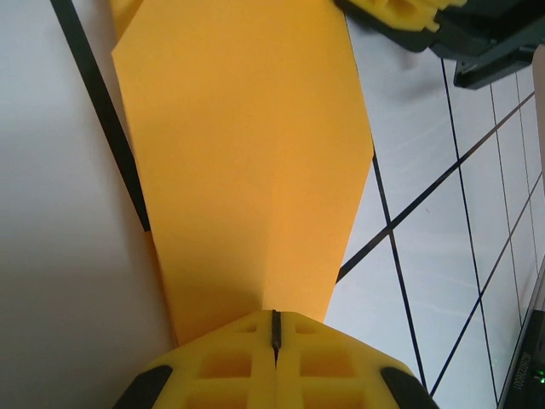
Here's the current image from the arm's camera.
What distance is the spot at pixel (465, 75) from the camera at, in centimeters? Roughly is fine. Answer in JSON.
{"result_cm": 14}
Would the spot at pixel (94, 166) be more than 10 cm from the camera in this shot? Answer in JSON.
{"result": false}
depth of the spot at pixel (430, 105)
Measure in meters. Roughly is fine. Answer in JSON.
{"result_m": 0.19}
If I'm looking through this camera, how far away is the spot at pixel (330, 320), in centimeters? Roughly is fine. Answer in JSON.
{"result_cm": 12}
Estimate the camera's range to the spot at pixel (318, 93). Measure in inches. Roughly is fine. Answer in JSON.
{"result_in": 4}
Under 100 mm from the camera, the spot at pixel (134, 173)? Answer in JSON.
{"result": true}
